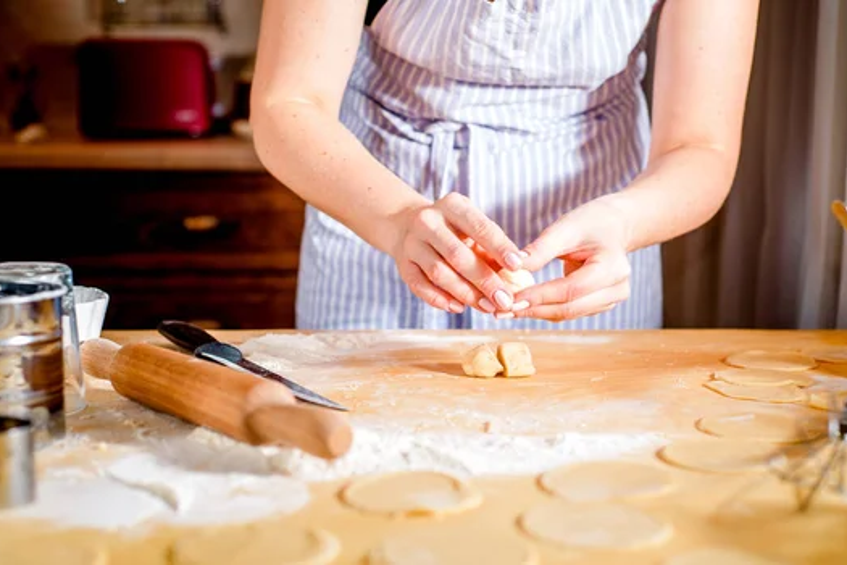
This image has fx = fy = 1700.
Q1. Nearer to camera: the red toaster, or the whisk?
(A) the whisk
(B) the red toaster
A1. (A)

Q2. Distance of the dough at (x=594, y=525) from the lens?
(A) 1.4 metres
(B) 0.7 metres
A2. (A)

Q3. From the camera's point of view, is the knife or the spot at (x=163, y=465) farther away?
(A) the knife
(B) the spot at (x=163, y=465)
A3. (A)

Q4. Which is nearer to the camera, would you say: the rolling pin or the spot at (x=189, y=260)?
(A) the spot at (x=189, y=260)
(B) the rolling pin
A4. (B)

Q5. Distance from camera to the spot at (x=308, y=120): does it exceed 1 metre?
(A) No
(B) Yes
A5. (B)

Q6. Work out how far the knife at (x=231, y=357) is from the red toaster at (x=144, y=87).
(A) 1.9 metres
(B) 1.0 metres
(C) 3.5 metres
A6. (A)

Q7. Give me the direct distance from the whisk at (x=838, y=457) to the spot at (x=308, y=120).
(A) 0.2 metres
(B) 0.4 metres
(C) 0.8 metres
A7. (C)

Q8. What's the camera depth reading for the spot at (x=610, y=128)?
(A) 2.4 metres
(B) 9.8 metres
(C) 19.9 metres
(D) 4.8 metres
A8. (A)

